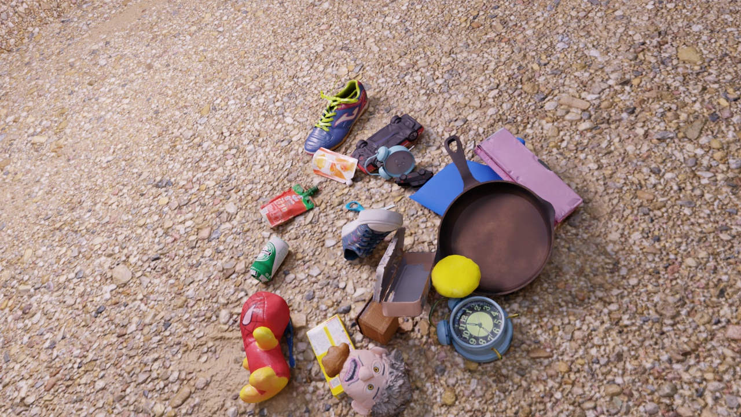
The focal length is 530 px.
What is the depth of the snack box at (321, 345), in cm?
104.5
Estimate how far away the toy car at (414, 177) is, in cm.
123.6
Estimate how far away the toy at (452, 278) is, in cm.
100.6
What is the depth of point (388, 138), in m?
1.29
